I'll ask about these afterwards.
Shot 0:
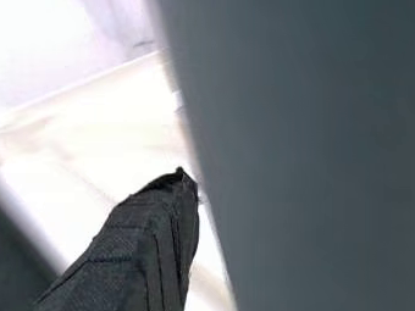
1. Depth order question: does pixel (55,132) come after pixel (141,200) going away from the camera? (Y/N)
Y.
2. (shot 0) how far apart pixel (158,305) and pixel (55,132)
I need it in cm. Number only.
36.8
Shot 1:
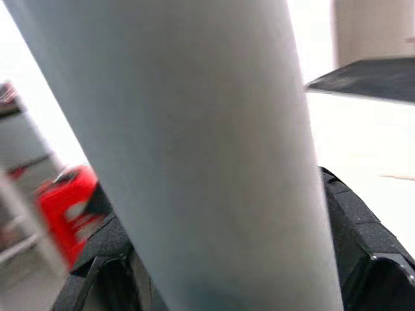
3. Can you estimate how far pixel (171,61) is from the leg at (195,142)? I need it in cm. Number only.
1.4
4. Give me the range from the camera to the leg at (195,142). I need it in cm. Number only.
4.6
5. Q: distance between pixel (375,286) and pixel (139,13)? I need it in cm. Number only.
7.3
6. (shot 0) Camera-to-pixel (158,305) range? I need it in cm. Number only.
7.7
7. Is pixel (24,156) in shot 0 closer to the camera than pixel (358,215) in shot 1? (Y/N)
N.
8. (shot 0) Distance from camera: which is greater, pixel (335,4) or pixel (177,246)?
pixel (177,246)
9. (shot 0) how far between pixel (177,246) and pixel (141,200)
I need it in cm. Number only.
1.0
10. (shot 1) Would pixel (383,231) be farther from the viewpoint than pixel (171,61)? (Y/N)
Y.
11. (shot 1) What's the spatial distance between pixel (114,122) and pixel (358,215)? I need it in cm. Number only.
6.2
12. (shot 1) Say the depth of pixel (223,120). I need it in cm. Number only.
4.5
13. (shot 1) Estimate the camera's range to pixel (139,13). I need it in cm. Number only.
4.0
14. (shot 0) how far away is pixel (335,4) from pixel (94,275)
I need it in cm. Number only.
5.0
